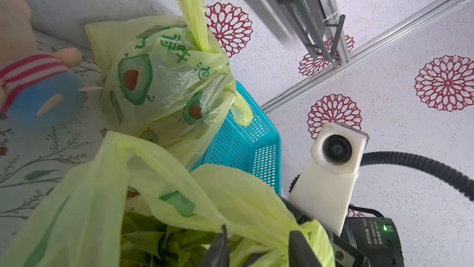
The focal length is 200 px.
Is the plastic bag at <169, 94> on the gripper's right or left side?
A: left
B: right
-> A
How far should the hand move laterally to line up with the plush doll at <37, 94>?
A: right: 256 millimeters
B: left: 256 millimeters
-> B
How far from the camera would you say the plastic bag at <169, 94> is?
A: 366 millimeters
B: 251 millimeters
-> B
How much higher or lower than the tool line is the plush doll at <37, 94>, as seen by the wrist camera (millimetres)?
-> Up: 19 millimeters
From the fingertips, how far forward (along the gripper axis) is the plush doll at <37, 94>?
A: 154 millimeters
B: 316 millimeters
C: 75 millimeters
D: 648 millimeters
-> A
